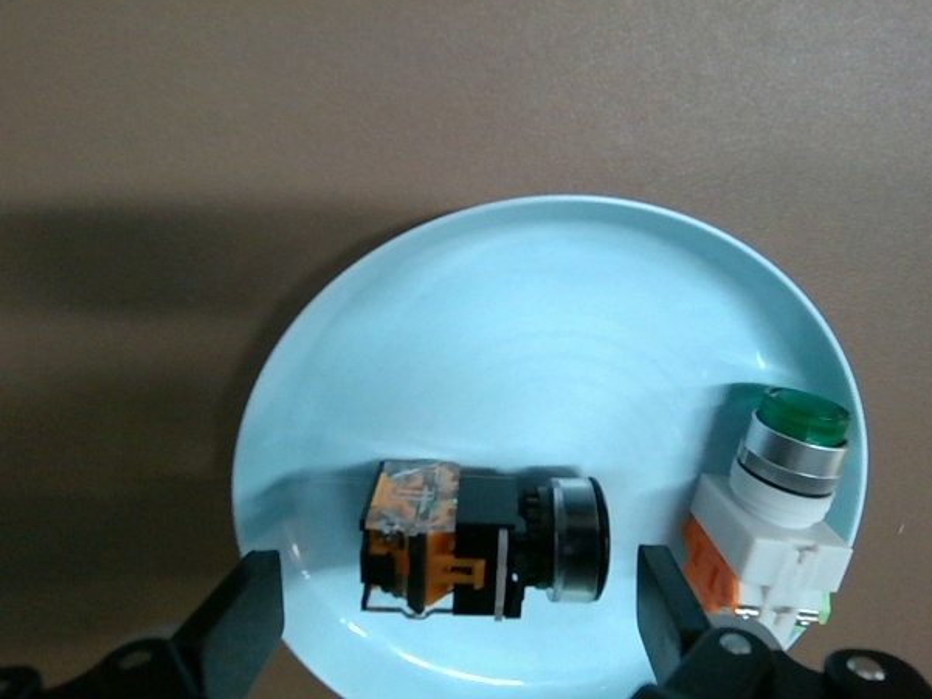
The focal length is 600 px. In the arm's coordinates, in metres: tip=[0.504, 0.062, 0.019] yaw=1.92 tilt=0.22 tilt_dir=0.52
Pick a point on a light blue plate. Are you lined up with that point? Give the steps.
Light blue plate: at (600, 338)
Where the gripper would land: (463, 560)
Offset right in the image ≈ 0.043 m
Offset up in the image ≈ 0.053 m
Image right, in the arm's axes = (cos(yaw), sin(yaw)) = (cos(1.92), sin(1.92)) = (-0.342, 0.940)
Image up, in the arm's axes = (-sin(yaw), cos(yaw)) = (-0.940, -0.342)
Move = offset right × image right + offset up × image up = 0.043 × (-0.342, 0.940) + 0.053 × (-0.940, -0.342) = (-0.065, 0.022) m
New position = tip + move = (0.504, 0.062) + (-0.065, 0.022) = (0.439, 0.084) m
Distance to move = √((-0.065)² + 0.022²) = 0.069 m
Lined up (within 0.02 m)? 0.069 ≥ 0.02, so no
